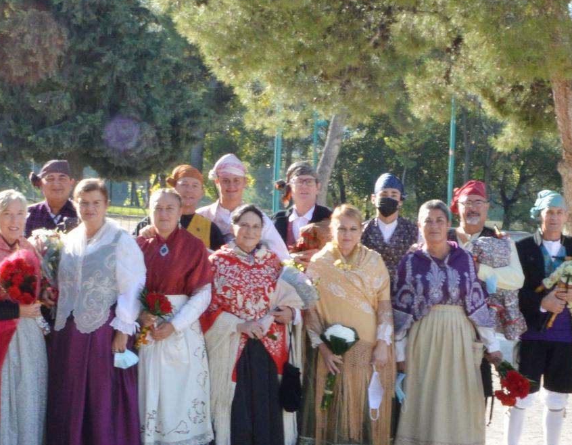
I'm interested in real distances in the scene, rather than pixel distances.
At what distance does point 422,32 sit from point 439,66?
1.19 m

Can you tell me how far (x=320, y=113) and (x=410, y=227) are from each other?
6.42 m

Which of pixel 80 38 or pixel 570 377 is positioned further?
pixel 80 38

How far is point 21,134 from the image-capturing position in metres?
29.2

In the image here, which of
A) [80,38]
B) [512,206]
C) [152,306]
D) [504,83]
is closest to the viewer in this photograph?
[152,306]

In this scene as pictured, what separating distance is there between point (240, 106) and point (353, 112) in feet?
68.6

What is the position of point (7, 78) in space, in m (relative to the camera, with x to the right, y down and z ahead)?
(-6.35, -3.29, 28.92)

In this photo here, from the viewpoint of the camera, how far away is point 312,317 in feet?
25.2

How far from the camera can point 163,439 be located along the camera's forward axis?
284 inches

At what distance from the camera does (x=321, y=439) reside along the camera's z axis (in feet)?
25.3

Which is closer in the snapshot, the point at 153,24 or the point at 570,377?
the point at 570,377

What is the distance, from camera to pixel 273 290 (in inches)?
293

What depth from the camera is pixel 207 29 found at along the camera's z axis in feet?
43.4

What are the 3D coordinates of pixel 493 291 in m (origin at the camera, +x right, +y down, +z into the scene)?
(1.29, 0.43, 7.93)

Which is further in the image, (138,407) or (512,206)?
(512,206)

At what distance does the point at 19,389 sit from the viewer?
6.95 meters

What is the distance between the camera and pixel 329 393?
7.63 metres

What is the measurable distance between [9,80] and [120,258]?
2269cm

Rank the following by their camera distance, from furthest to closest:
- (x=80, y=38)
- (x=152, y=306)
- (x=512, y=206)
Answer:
(x=512, y=206) → (x=80, y=38) → (x=152, y=306)

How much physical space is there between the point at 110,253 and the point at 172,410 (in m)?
0.97

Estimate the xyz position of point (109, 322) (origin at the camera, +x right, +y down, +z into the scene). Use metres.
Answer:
(-1.00, 0.56, 7.13)

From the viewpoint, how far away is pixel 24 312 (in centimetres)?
689

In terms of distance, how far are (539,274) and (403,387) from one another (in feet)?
4.03
